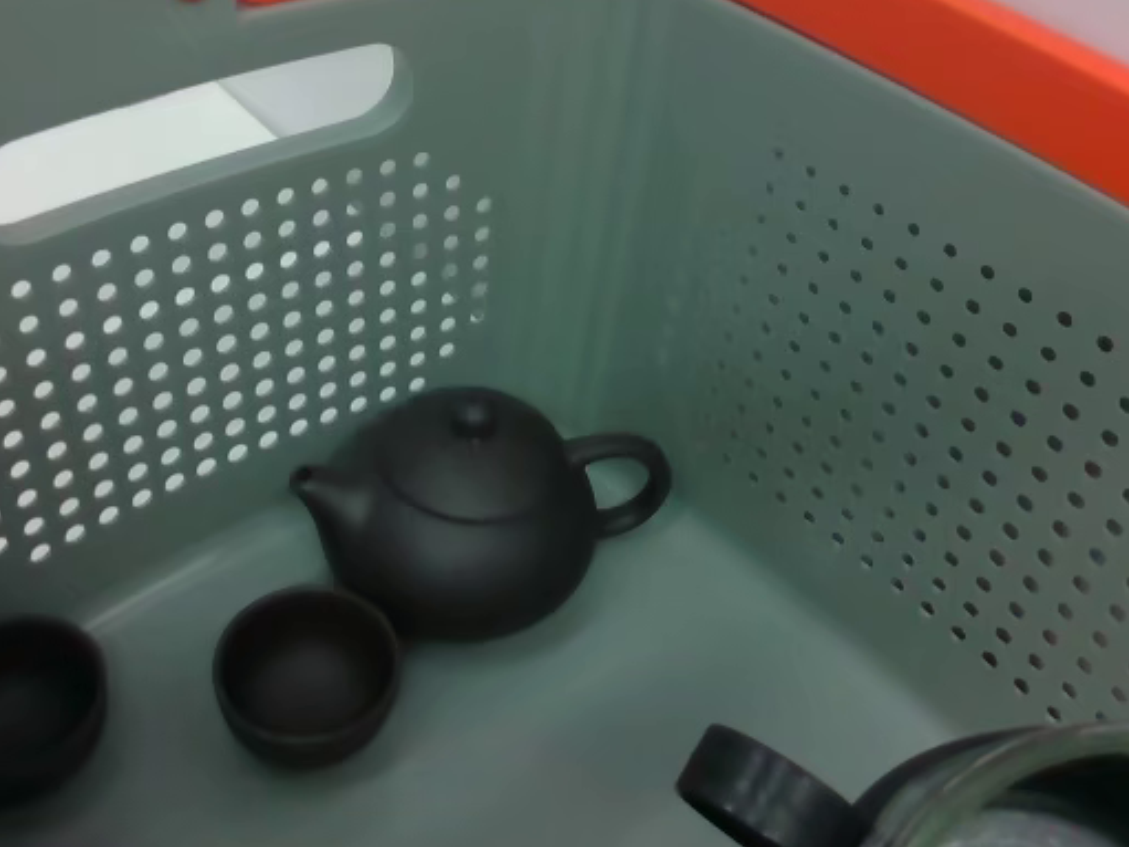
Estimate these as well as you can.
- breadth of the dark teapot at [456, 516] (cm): 8
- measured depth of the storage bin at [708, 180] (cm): 36
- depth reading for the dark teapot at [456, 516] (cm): 36
